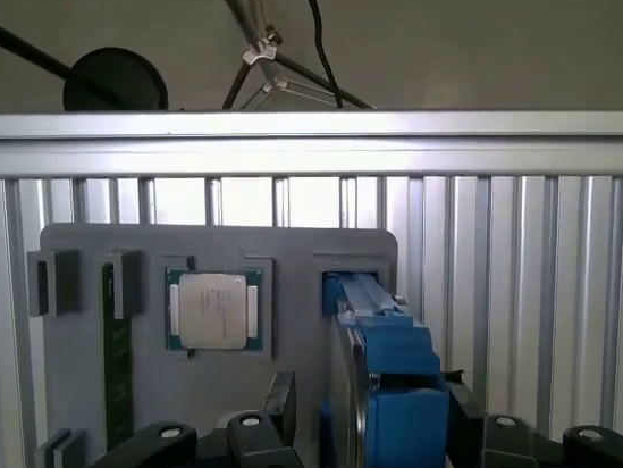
please estimate depth for the spot at (549,424)
Round it.
approx. 26 cm
farther from camera: the spot at (566,5) than the spot at (583,318)? Yes or no?
yes
distance camera the spot at (616,122)
Round it.
approx. 25 cm
Is the spot at (179,89) less than 200 cm from the camera? Yes or no?
yes
Can you tell how far the spot at (312,311) is from the camera? Round it.
approx. 26 cm
How far from the camera would you say the spot at (20,183) is? Round it.
approx. 27 cm
Can you estimate how far the spot at (20,183) is from the spot at (549,424)? Round it.
approx. 35 cm
